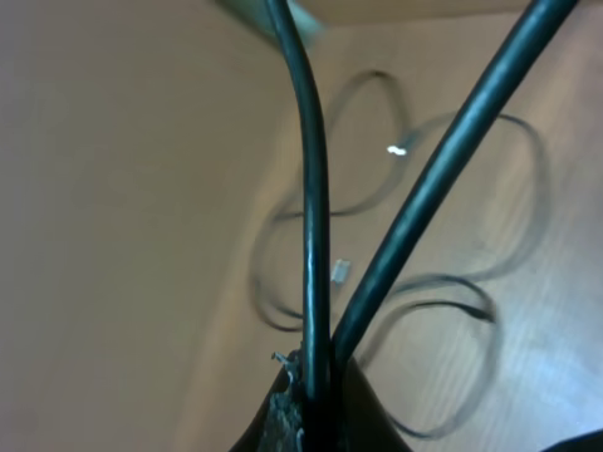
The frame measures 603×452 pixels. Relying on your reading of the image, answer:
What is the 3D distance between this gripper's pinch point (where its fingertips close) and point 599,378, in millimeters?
330

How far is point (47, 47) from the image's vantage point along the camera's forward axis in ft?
1.486

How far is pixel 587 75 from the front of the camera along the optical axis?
1.192 ft

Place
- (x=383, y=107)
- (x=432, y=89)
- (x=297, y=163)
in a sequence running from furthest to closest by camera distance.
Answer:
(x=297, y=163) → (x=383, y=107) → (x=432, y=89)

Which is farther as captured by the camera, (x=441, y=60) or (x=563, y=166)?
(x=441, y=60)

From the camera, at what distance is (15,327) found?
0.499 metres

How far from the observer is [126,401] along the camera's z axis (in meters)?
0.613

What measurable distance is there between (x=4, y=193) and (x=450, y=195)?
1.587ft

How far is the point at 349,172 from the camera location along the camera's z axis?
546 millimetres

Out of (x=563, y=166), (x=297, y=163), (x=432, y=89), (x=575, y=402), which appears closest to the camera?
(x=575, y=402)

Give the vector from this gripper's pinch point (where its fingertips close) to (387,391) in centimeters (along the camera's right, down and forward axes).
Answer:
(8.7, 14.4, 34.1)

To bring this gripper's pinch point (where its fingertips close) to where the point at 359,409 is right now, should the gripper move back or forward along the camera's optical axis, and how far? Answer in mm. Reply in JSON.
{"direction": "back", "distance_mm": 30}

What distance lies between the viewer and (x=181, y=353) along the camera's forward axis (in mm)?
654

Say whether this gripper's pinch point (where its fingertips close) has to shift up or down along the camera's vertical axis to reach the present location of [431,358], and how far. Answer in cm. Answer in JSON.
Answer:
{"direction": "down", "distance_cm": 10.2}

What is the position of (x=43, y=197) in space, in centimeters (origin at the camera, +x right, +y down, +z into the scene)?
(-29.3, -3.2, 48.4)

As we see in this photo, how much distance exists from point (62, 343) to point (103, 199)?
192 mm

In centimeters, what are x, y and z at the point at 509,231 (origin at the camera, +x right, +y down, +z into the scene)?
(20.3, 0.5, 38.3)

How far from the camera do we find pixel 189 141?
1.892 ft

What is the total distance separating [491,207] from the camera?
40.1cm

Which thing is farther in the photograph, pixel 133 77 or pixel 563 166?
pixel 133 77

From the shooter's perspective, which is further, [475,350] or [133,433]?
[133,433]

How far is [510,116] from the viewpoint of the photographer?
407mm

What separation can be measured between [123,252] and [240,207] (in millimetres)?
183

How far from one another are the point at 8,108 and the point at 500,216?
519 millimetres

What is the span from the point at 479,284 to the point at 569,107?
7.52 inches

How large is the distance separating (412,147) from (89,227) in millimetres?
409

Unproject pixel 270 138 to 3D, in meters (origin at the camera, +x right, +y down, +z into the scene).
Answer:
(-0.048, -0.141, 0.663)
